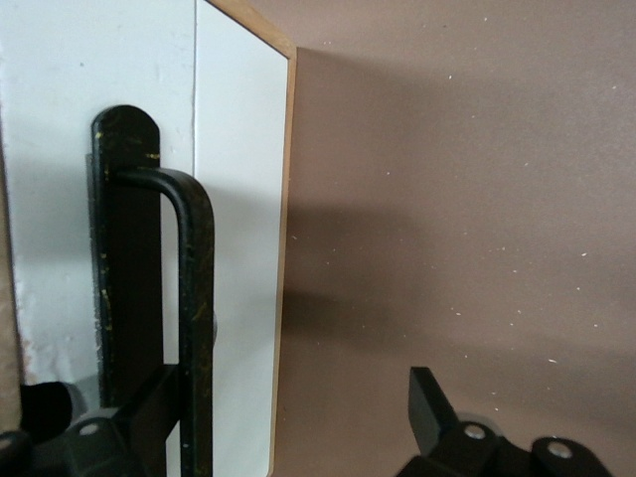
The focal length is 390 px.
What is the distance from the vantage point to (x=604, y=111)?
0.217 m

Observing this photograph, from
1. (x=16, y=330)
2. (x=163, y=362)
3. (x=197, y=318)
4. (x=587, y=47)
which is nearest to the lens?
(x=16, y=330)

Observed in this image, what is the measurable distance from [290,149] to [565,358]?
23.1cm

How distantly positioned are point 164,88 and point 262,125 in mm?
85

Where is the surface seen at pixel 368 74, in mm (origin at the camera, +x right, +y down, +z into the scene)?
(32, -113, 257)

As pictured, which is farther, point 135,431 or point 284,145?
point 284,145

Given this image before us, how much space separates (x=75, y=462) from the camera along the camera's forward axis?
9.1cm

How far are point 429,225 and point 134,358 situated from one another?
0.191 m

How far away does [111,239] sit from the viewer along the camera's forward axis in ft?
0.425

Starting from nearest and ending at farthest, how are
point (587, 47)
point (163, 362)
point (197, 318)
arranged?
point (197, 318) < point (163, 362) < point (587, 47)

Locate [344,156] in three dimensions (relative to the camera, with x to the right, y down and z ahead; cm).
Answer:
(1.6, -6.1, 27.0)

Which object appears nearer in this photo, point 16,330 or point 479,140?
point 16,330

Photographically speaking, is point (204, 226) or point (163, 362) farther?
point (163, 362)

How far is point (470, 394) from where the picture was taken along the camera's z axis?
26.6 centimetres

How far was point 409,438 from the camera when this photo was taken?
28.6 cm

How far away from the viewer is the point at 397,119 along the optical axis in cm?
25.5

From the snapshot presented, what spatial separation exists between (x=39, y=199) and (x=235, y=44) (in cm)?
12.5

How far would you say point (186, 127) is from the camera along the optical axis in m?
0.168

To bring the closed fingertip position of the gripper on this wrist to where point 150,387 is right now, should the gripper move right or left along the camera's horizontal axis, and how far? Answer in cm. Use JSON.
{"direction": "left", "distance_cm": 4.7}

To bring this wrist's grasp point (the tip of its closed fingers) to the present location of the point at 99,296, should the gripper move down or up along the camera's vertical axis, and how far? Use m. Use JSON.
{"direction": "up", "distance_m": 0.044}

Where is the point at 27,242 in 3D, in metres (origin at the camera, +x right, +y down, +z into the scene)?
(-0.085, 0.000, 0.110)

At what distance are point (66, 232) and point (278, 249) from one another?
0.554ft

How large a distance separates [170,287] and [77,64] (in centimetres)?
8.7

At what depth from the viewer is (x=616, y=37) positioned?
210 mm

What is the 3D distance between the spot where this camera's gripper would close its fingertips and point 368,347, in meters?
0.131

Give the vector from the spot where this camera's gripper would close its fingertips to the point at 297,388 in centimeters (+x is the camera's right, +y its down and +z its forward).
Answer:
(-0.9, 5.6, 14.8)

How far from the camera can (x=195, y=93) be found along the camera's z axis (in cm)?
17.0
